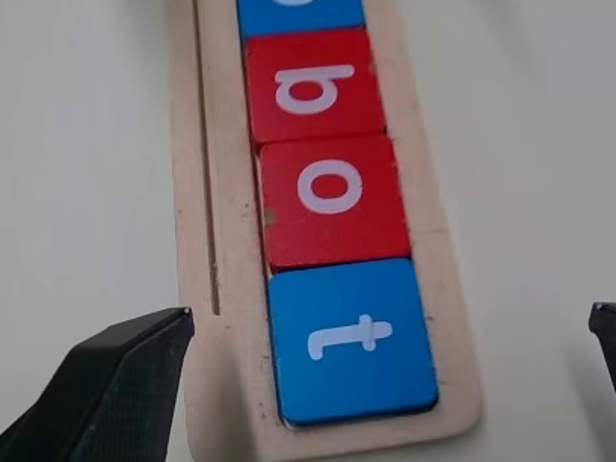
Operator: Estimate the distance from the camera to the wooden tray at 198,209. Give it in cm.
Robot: 13.3 cm.
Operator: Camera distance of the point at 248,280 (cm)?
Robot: 12.5 cm.
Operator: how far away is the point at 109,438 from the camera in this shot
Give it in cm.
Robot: 6.7 cm.
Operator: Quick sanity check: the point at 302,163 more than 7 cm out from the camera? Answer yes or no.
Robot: Yes.
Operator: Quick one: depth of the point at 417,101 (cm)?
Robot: 14.4 cm.
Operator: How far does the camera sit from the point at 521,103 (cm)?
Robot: 14.8 cm.
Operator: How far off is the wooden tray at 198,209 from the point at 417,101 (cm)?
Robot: 5.8 cm.
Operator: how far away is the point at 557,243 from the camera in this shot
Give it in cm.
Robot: 13.1 cm.
